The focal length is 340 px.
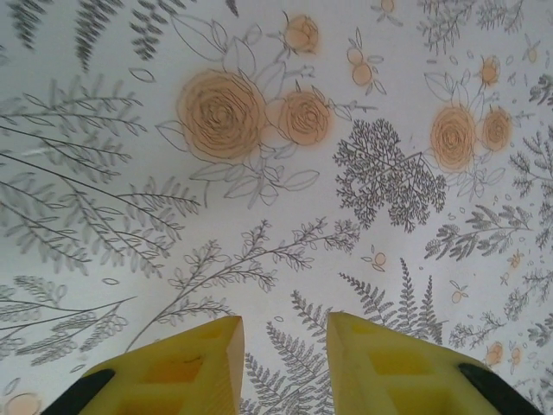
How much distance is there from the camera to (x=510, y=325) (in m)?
0.249

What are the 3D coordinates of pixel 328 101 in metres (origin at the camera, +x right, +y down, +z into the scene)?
(0.025, -0.054, 0.171)

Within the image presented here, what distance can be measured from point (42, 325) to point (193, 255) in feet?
0.202

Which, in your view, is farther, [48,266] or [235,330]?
[48,266]

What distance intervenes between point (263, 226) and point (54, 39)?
0.361 ft

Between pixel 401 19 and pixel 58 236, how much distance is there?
0.201 m

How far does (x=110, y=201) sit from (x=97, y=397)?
0.303 feet

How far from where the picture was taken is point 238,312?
0.160m

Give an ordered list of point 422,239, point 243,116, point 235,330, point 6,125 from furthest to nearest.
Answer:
point 422,239, point 243,116, point 6,125, point 235,330

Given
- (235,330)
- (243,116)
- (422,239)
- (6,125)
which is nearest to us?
(235,330)

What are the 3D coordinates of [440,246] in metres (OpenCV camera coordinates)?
(0.102, 0.025, 0.212)

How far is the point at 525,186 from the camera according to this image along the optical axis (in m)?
0.245

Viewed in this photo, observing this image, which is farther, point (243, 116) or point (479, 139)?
point (479, 139)

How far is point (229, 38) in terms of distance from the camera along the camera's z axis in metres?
0.148

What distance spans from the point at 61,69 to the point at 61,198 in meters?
0.048

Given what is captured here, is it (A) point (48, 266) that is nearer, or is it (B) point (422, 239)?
(A) point (48, 266)

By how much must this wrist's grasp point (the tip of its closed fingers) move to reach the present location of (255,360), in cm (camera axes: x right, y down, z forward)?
(-1.4, 4.1, 7.2)

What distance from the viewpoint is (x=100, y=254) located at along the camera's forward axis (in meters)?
0.134

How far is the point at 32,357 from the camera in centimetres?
12.7

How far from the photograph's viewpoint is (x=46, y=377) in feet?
0.424

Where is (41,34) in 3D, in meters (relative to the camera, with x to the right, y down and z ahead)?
(-0.086, -0.063, 0.120)

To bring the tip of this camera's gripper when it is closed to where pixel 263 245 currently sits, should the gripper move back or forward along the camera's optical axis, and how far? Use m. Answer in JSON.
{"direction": "forward", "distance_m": 0.069}

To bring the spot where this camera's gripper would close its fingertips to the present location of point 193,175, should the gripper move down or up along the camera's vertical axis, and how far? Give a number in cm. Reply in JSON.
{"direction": "up", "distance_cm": 4.9}

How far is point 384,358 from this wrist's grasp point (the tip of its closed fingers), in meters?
0.030

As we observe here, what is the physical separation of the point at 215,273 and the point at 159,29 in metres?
0.106

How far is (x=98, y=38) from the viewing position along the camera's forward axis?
0.419 ft

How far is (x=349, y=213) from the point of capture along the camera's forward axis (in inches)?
7.15
